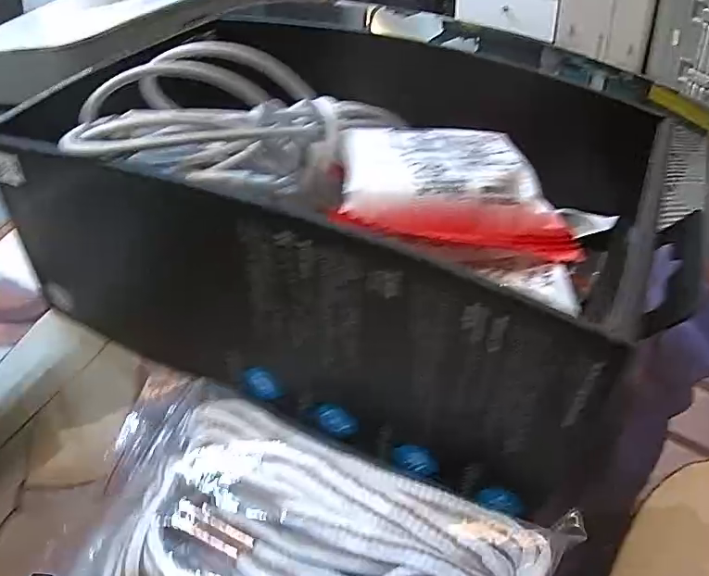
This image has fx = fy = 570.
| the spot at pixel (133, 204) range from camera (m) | 0.12 |
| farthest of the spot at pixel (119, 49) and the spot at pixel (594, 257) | spot at pixel (119, 49) |
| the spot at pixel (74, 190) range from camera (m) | 0.13 |
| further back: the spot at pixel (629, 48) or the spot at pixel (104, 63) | spot at pixel (629, 48) |
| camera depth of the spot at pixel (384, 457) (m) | 0.13 |
